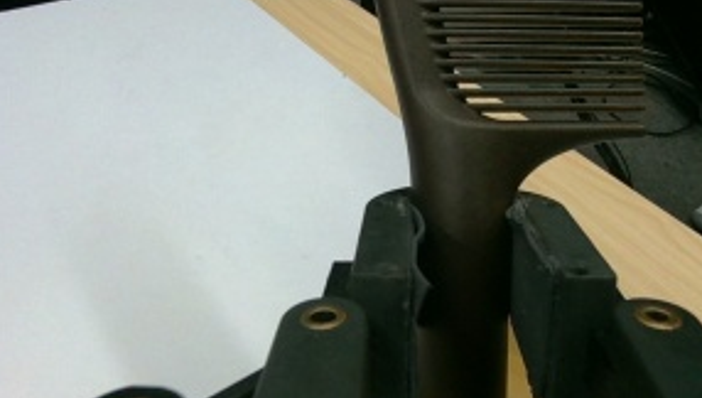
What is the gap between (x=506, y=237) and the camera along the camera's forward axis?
3.58 inches

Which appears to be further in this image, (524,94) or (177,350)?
(177,350)

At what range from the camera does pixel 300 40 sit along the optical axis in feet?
1.467

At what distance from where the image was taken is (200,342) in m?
0.234

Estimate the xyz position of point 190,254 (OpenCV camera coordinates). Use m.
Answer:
(-0.076, 0.027, 0.268)

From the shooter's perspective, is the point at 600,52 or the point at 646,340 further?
the point at 600,52

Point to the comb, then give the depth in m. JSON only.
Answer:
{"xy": [511, 30], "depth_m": 0.088}

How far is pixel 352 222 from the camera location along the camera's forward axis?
0.927 ft

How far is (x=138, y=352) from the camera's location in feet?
0.760

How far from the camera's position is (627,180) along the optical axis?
1258mm

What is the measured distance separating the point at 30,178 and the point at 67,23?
0.167m

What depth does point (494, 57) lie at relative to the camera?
9.0 centimetres

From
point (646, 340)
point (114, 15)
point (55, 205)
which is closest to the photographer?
point (646, 340)

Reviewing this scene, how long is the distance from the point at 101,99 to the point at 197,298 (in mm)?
173

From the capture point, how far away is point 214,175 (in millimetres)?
307

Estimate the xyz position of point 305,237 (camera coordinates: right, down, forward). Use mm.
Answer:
(-22, 19, 275)

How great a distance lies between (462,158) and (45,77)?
360 millimetres

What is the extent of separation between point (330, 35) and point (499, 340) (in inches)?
15.65
